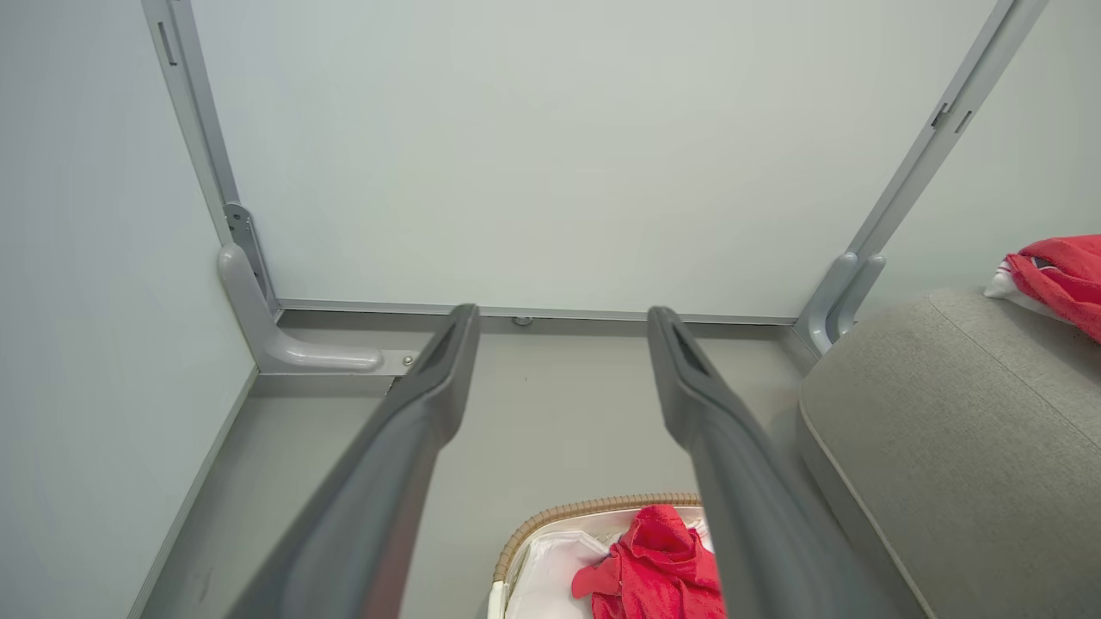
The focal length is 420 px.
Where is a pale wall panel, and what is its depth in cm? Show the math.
Location: (551, 154)
Endpoints: (230, 158), (903, 158)
Span in the image = 903 − 230 = 673 px
Actual span ≈ 95.1 cm
Depth = focal length × actual span ÷ span in the image = 420 × 95.1 ÷ 673 = 59.3 cm
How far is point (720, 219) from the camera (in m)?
0.656
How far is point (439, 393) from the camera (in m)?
0.077
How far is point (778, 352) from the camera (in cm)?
84.9
